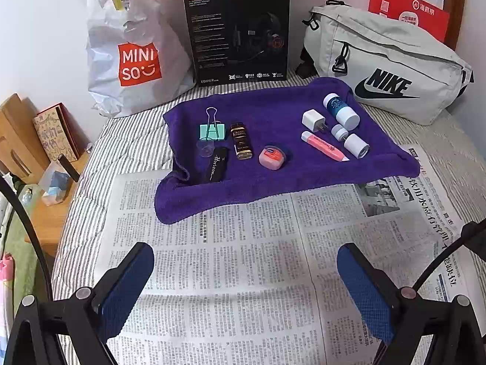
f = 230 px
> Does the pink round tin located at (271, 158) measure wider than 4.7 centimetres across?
no
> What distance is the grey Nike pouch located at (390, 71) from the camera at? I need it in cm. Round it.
It's roughly 35 centimetres from the lens.
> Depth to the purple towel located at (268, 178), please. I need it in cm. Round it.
28 centimetres or so.
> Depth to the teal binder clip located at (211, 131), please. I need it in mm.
It's roughly 365 millimetres from the lens.
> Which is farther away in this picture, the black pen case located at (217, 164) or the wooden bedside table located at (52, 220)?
The wooden bedside table lies farther out.
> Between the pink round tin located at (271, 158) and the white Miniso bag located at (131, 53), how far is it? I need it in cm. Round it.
That's roughly 32 centimetres.
